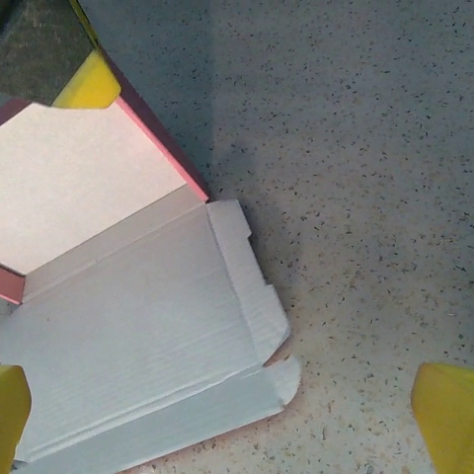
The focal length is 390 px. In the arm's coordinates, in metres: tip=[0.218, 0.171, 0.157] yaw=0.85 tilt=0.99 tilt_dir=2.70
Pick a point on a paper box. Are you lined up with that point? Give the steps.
Paper box: at (147, 326)
Spot straight below the gripper: (323, 414)
Error right in the image ≈ -0.117 m
Error up in the image ≈ 0.062 m
Image right, in the arm's axes = (cos(yaw), sin(yaw)) = (cos(0.85), sin(0.85)) = (0.660, 0.751)
Image up, in the arm's axes = (-sin(yaw), cos(yaw)) = (-0.751, 0.660)
Move = error right * image right + error up * image up = -0.117 * (0.660, 0.751) + 0.062 * (-0.751, 0.660) = (-0.124, -0.047) m
Target = tip + move = (0.218, 0.171) + (-0.124, -0.047) = (0.094, 0.124) m
Length of the move = sqrt((-0.124)^2 + (-0.047)^2) = 0.133 m
Lined up (within 0.02 m)? 0.133 >= 0.02, so no
